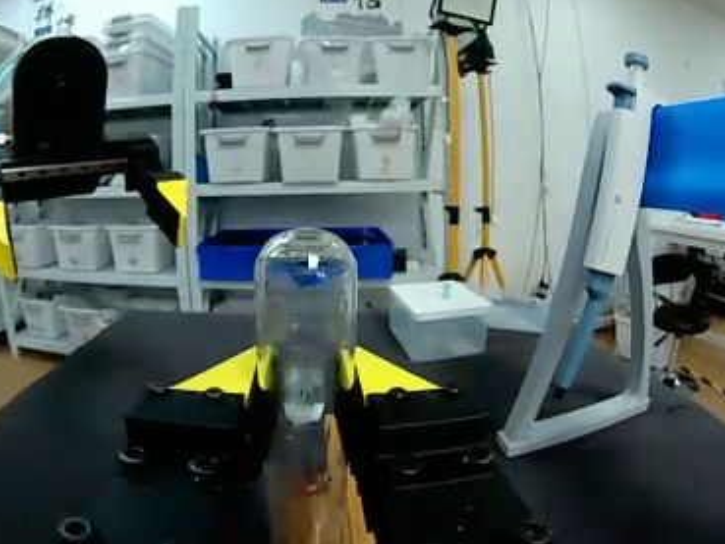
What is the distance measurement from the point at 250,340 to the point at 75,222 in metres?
2.197

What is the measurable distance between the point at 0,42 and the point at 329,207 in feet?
6.434

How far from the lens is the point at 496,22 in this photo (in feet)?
7.147

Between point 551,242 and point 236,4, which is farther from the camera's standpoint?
point 551,242

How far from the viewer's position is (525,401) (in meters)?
0.304

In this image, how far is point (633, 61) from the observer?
8.06 inches

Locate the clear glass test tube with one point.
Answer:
(309, 303)

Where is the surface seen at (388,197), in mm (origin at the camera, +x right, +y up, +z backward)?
(147, 419, -2320)

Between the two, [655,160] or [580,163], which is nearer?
[655,160]

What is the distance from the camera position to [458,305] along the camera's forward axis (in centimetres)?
50.2

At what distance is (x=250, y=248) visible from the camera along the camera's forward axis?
5.542ft

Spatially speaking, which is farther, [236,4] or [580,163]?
[580,163]

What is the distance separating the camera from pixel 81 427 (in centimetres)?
30.6

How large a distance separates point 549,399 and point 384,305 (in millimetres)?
1832

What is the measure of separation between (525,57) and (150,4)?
2404 millimetres

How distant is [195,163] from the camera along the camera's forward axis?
1.652 metres

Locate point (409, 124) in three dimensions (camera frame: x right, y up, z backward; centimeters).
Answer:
(20.4, 59.8, -162.6)

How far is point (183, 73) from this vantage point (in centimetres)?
155.0
